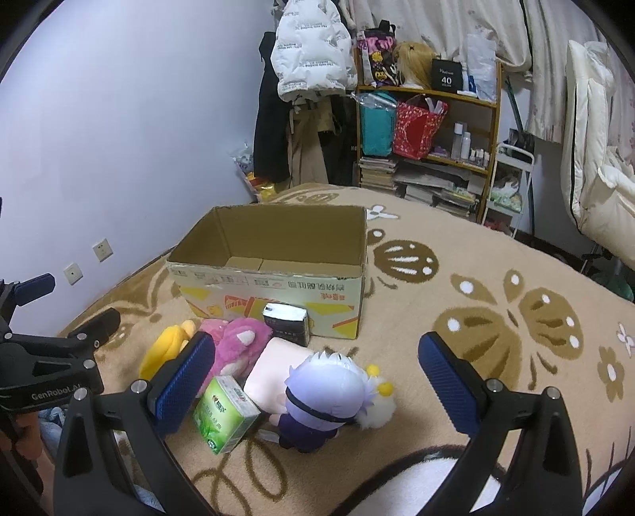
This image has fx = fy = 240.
Please tell me the depth of point 359,409 as seen from the camera. Answer in cm. Just the number.
18.8
the depth at point 350,61 (cm)? Just the number.
81.7
Quick check: how far is point 298,289 from point 384,215 (cm)? Just the number.
36.4
Guess how far point 181,119 is from the lens. Answer in cm. Just the number.
92.9
Point 384,215 nearer to the lens than point 324,450? (yes/no)
No.
how far point 324,450 from point 210,251
Answer in cm. Just the number.
33.3
What's the distance to point 210,251 from the camera position (cm)? Just the number.
37.7
